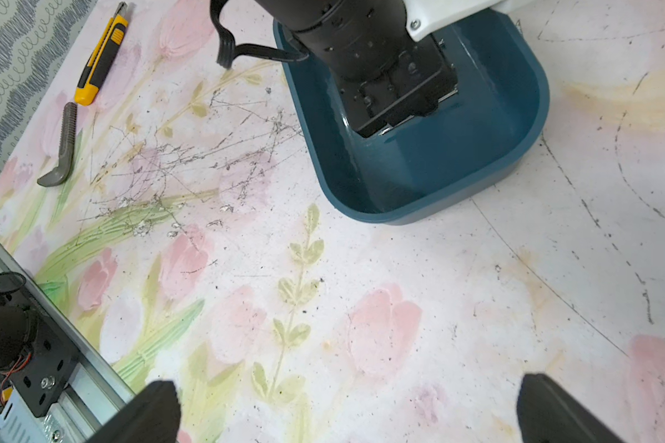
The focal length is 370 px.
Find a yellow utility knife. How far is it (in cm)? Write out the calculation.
Position in the image: (106, 49)
Endpoints: (80, 104), (125, 10)
Size in the image = √((125 - 80)² + (104 - 10)²) = 104 px
True size ≈ 15.1 cm
Depth = focal length · true size / size in the image = 370 · 15.1 / 104 = 53.7 cm
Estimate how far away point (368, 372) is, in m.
0.287
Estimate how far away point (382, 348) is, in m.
0.288
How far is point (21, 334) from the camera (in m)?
0.420
